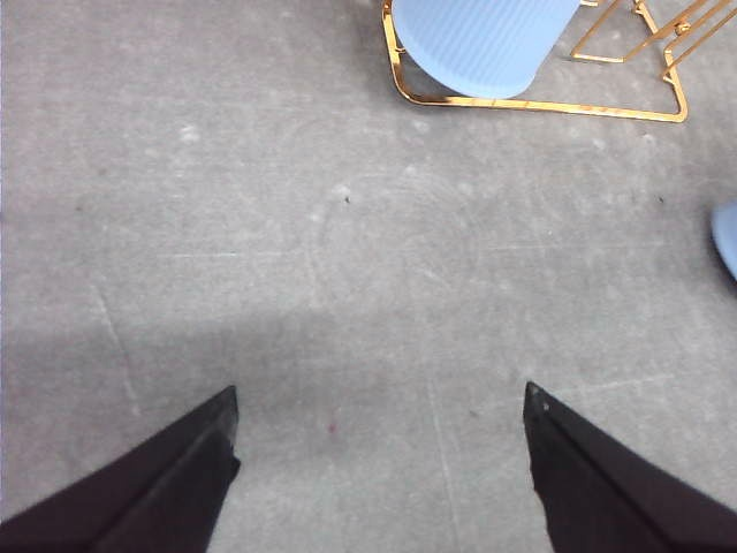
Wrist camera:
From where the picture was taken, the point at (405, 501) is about 9.0 inches away.
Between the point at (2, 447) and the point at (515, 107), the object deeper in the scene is the point at (515, 107).
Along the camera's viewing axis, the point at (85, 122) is 9.4 inches out.
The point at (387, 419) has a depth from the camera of 9.4 inches.
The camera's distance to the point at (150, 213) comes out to 9.2 inches.
